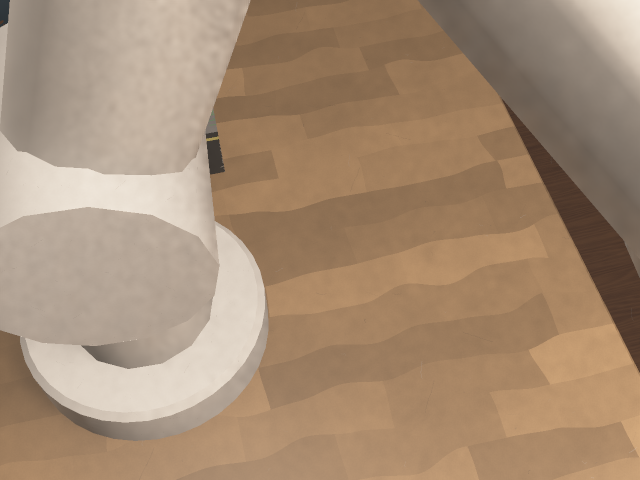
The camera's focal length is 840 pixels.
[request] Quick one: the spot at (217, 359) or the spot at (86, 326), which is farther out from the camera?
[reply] The spot at (217, 359) is farther.
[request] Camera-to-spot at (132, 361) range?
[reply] Looks like 0.457 meters.
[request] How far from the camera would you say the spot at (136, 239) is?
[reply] The depth is 0.336 meters.
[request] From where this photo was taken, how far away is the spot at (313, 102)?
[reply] Roughly 0.619 meters.
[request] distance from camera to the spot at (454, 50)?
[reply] Depth: 0.646 meters.
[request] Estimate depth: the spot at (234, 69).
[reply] Maybe 0.640 meters.
